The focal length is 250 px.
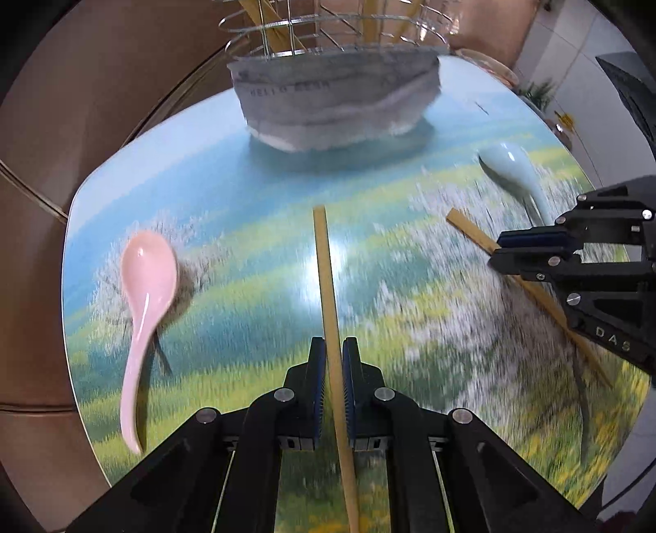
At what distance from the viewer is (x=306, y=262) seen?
0.427ft

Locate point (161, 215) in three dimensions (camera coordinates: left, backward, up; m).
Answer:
(0.116, -0.139, 0.043)

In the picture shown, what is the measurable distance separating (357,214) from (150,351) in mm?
143

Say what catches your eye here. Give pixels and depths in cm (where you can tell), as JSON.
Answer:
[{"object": "pink spoon", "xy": [146, 287], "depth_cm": 11.6}, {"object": "landscape-printed table", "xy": [245, 197], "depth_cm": 14.2}, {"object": "wire utensil rack", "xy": [328, 29]}, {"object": "wooden chopstick", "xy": [325, 270], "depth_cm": 12.9}, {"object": "folded grey towel", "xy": [336, 102], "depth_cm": 10.6}, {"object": "pale blue spoon", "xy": [512, 172], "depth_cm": 13.7}]

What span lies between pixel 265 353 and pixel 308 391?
42mm

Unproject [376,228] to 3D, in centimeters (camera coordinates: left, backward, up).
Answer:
(-2.4, -13.6, 2.8)

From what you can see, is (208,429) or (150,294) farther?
(150,294)

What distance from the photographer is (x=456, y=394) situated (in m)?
0.110

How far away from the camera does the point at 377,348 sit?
0.386 feet

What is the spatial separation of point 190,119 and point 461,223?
238 mm

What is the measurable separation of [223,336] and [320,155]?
12.5 cm

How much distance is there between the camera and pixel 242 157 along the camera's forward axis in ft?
0.499

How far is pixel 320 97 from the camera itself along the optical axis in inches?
4.01

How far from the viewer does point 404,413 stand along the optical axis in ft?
0.220

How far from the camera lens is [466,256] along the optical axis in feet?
0.432

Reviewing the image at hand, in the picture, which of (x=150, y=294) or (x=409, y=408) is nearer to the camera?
(x=409, y=408)

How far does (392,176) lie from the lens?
0.482 ft

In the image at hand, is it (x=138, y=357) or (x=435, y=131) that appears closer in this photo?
(x=138, y=357)
